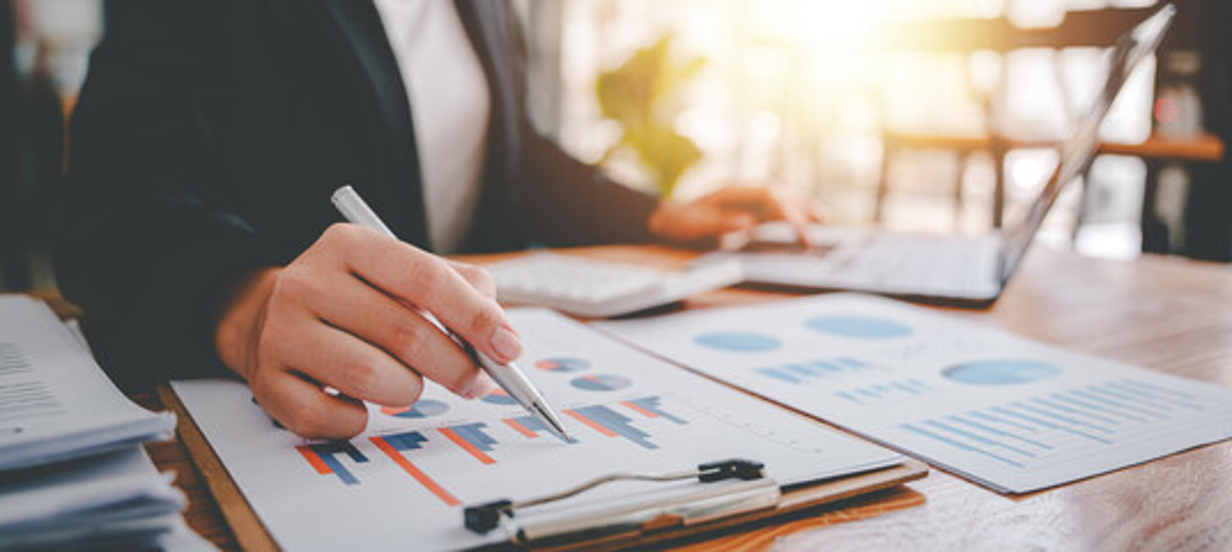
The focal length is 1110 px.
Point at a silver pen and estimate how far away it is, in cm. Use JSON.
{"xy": [490, 366], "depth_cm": 43.5}
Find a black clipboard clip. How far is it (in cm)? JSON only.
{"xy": [635, 511], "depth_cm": 36.2}
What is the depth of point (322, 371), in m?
0.431
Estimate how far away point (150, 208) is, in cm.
56.8
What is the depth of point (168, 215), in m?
0.562
